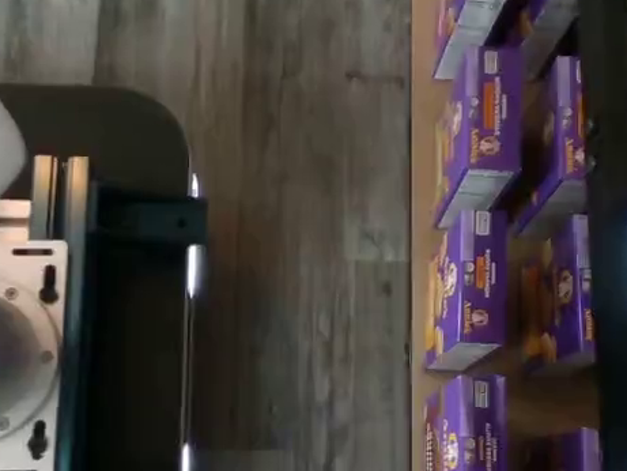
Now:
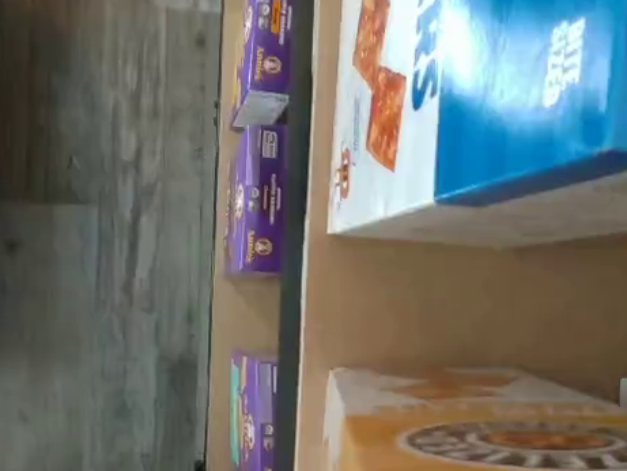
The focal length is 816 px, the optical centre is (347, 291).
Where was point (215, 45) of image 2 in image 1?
[400, 291]
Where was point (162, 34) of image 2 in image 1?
[352, 285]
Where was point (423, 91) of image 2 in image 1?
out of view
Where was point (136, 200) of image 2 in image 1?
[330, 443]
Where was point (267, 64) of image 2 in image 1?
[475, 317]
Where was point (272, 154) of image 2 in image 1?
[485, 403]
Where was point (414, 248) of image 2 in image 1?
out of view
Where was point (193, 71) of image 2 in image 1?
[381, 316]
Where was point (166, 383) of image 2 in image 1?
out of view
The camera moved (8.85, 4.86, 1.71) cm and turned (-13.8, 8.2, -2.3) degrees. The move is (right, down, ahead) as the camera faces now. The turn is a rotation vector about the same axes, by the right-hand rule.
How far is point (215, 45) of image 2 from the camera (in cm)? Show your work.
In image 1: (400, 291)
Lens distortion: small
Without the rotation = (400, 291) rotated by (13.8, -8.2, 2.3) degrees = (286, 90)
Shift in x = 286 - 215 = 71 px
Pixels from centre = 286 - 347 = -61 px
Depth = (focal length * move right - pixels from centre * move ahead) / shift = (816 * 8.85 - (-61) * 1.71) / 71 = (7221.6 - (-104.31)) / 71 = 7325.91 / 71 = 103.2 cm
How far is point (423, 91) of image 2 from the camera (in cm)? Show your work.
In image 1: out of view, so can't triangulate
Depth ≈ 20.7 cm
